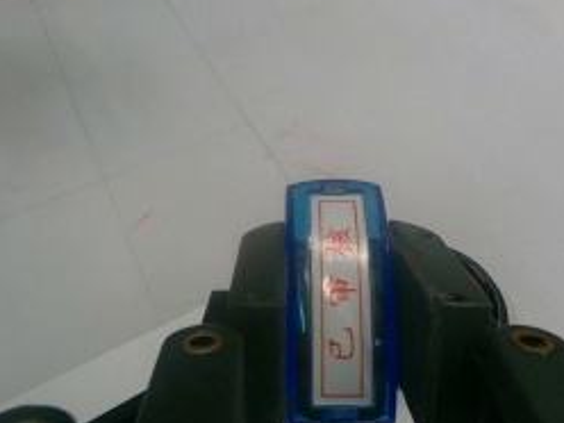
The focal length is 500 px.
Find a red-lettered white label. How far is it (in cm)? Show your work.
Location: (337, 228)
Edge pixels: (342, 196), (342, 403)
Apparent size = 403 − 196 = 207 px
Real size ≈ 3.9 cm
Distance from the camera = focal length × real size / apparent size = 500 × 3.9 / 207 = 9.4 cm
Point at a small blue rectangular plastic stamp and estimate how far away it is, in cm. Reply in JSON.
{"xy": [342, 333], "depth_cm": 8.9}
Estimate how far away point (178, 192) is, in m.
0.28
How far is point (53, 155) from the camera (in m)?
0.30
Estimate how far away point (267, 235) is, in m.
0.11
